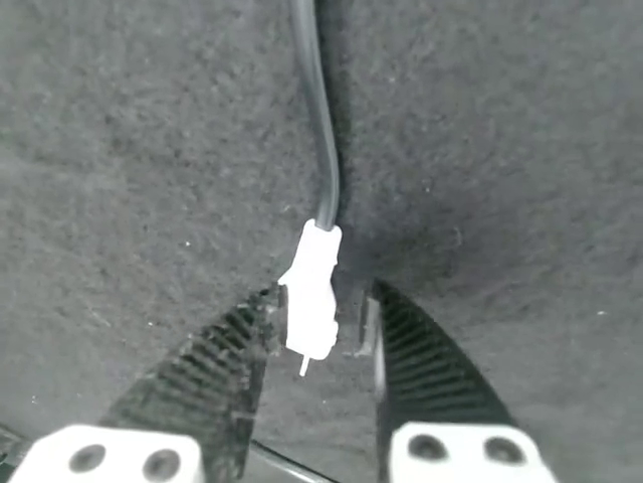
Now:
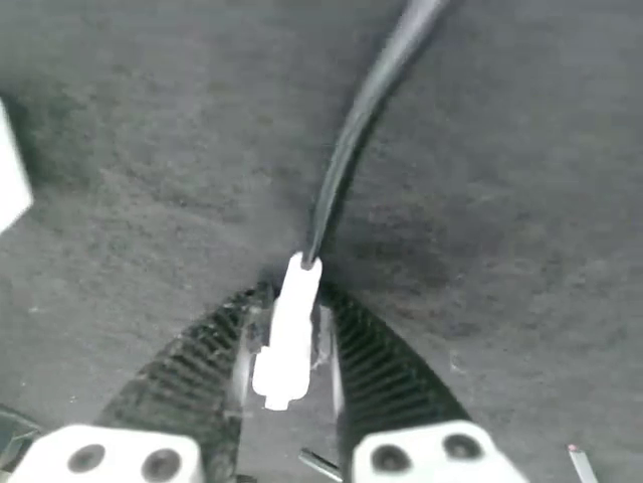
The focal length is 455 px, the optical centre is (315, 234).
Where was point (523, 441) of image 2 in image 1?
hidden
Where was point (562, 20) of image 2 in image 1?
out of view
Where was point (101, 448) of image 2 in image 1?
on the gripper
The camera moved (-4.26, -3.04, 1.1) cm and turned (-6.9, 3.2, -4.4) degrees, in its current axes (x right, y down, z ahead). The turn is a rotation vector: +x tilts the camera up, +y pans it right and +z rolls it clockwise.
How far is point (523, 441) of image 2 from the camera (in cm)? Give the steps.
Match in image 1: hidden, so can't triangulate
Depth by eye ≈ 16.3 cm
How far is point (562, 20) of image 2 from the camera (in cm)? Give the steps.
Match in image 1: out of view, so can't triangulate
Depth by eye ≈ 6.3 cm
